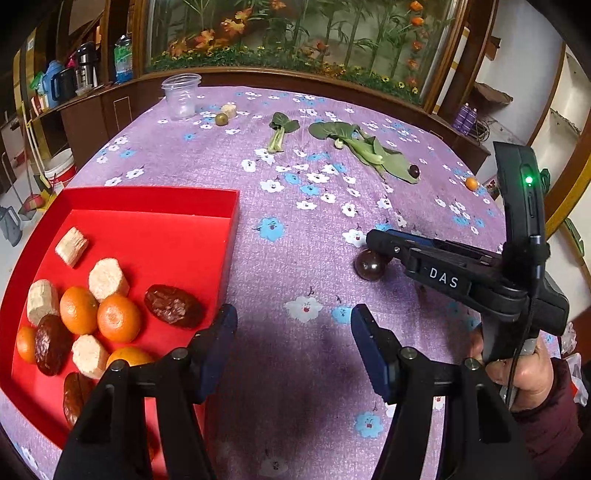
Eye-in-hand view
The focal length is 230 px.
The camera is separated from pixel (294, 97) by 20 inches.
Of pixel (333, 432) and pixel (450, 89), the shallower in depth is pixel (333, 432).
From the lens, pixel (232, 115) is about 14 inches away.
Along the optical axis, pixel (153, 99) lies beyond pixel (342, 297) by 29 inches.
Along the camera's viewing axis, pixel (314, 380) is 5 inches out.
